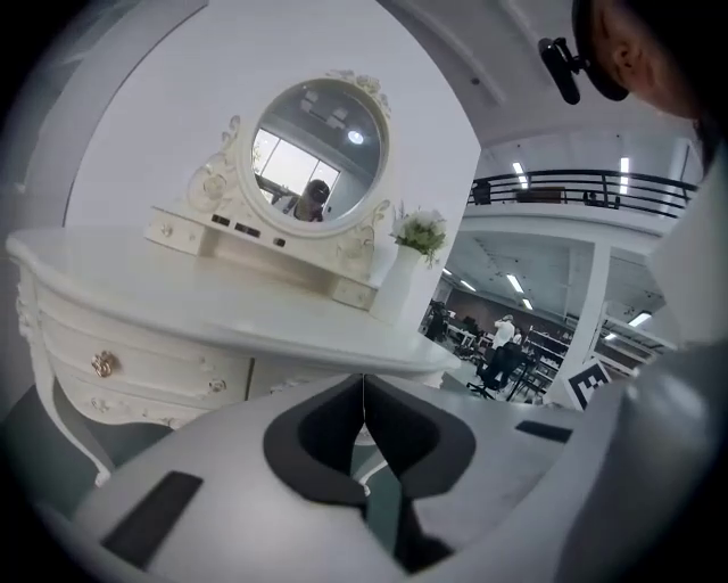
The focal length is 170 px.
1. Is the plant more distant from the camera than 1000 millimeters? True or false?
false
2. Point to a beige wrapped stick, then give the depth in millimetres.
I can't spot any beige wrapped stick.
